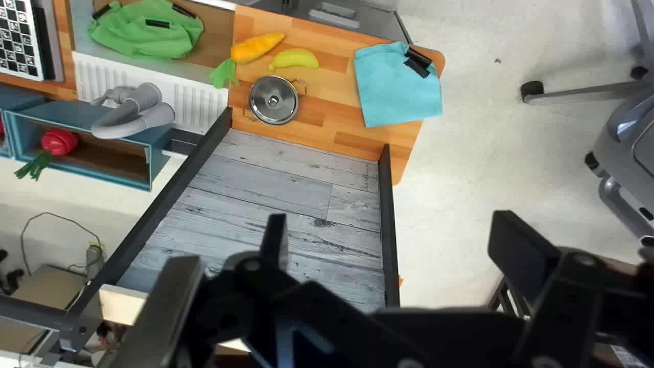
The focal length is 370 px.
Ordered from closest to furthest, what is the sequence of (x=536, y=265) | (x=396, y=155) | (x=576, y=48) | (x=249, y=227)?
(x=536, y=265), (x=249, y=227), (x=396, y=155), (x=576, y=48)

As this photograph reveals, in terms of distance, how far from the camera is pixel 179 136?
30.67 inches

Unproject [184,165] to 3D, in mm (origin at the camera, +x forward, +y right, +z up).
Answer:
(591, -223, 30)

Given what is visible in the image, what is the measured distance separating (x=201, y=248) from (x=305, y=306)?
451 mm

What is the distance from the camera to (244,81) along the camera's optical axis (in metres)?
0.750

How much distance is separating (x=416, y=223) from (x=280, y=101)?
0.983 meters

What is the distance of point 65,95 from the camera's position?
806mm

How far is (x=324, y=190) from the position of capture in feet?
2.207

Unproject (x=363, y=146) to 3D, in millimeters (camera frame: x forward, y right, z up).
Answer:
(795, 79, 81)

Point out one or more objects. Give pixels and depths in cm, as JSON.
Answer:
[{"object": "rumpled green cloth", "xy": [148, 32], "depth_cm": 77.6}, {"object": "yellow banana", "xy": [296, 59], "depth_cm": 70.0}, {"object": "wooden counter", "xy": [332, 97], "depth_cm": 74.9}, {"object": "silver lid", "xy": [274, 100], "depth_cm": 75.0}, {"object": "plank panel", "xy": [297, 200], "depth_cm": 63.2}, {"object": "floor", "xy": [449, 179], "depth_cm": 142.8}]

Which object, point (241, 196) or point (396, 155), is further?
point (396, 155)

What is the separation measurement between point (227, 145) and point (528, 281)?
66.8 centimetres

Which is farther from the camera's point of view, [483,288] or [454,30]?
[483,288]

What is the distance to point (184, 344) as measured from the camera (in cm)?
8.4

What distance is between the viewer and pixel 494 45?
1172mm

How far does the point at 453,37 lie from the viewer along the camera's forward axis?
1.173 m

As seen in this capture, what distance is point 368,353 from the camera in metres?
0.071

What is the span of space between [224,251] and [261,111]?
33.9 cm
